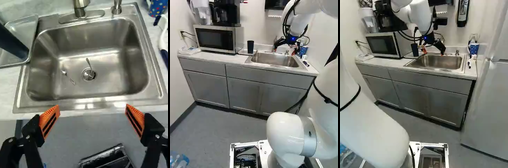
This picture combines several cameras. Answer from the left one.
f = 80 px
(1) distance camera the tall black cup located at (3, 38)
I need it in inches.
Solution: The tall black cup located at (3, 38) lies at roughly 13 in from the camera.
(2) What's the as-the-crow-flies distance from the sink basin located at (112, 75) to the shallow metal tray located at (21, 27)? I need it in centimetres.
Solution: A string stretched from the sink basin located at (112, 75) to the shallow metal tray located at (21, 27) would measure 64 cm.
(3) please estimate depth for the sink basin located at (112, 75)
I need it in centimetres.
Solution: Seen from the camera, the sink basin located at (112, 75) lies at a depth of 54 cm.
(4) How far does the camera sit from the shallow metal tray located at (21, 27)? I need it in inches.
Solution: The estimated depth of the shallow metal tray located at (21, 27) from the camera is 22 in.
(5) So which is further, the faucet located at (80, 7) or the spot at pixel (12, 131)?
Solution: Comparing how far the faucet located at (80, 7) and the spot at pixel (12, 131) are from the camera, the farther is the spot at pixel (12, 131).
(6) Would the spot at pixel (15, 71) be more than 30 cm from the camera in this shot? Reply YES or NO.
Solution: YES
